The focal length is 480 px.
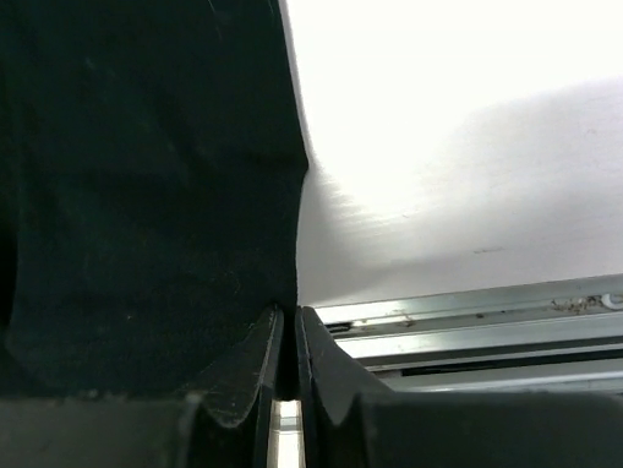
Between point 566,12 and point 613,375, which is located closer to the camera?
point 566,12

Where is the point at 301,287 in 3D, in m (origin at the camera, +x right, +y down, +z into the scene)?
(-0.004, 0.021, 0.191)

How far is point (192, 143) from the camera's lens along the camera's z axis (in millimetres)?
179

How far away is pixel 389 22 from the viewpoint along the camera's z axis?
15.7cm

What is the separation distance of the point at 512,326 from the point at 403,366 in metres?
0.04

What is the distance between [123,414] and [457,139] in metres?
0.15

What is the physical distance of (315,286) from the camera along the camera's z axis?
0.624ft

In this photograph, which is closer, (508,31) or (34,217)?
(508,31)

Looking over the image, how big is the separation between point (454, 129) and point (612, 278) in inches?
2.94

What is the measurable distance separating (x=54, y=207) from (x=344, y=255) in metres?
0.12

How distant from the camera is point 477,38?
0.15 meters

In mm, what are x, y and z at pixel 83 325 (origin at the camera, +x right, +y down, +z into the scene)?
(-96, 38, 198)

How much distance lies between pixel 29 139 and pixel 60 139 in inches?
0.53

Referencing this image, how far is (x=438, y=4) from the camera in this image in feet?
0.50

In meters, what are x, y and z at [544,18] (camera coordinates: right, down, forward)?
(0.070, -0.065, 0.149)

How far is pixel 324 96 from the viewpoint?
168mm

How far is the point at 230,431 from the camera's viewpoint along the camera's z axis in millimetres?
49

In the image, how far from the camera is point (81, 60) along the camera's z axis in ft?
0.58

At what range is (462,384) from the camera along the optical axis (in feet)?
0.61

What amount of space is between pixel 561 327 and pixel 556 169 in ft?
0.19
